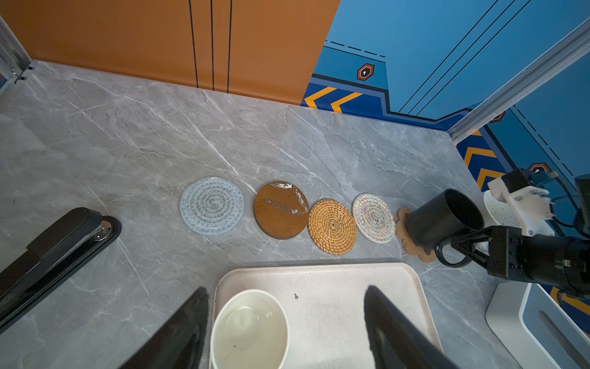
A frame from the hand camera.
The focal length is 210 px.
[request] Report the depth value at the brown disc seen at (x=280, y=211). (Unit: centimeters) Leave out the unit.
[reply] 39.3
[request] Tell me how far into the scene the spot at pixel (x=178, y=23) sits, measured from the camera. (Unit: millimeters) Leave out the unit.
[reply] 407
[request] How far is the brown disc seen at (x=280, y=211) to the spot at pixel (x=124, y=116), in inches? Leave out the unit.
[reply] 13.9
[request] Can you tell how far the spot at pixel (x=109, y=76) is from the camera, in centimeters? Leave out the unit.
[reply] 44.2
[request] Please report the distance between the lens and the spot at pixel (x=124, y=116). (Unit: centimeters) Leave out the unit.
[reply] 40.9
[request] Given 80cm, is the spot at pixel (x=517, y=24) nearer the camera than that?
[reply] Yes.
